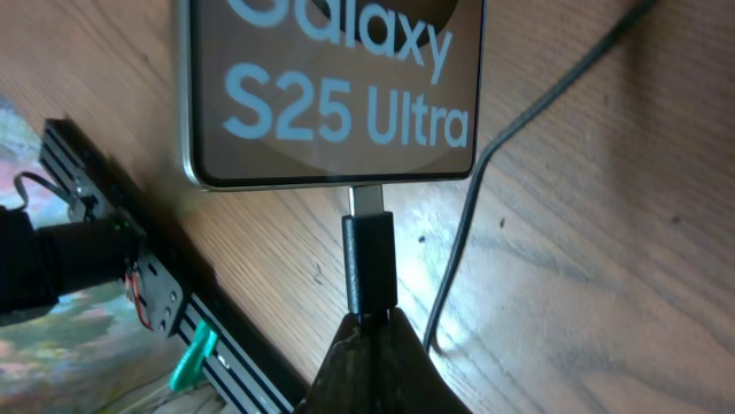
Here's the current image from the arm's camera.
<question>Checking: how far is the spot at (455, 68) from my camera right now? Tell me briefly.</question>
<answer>Roughly 9.2 centimeters from the viewpoint.</answer>
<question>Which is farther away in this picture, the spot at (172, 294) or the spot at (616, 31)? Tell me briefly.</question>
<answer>the spot at (172, 294)</answer>
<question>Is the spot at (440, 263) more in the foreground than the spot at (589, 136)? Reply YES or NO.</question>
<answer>NO</answer>
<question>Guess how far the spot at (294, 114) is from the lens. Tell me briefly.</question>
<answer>Roughly 6.9 centimeters from the viewpoint.</answer>
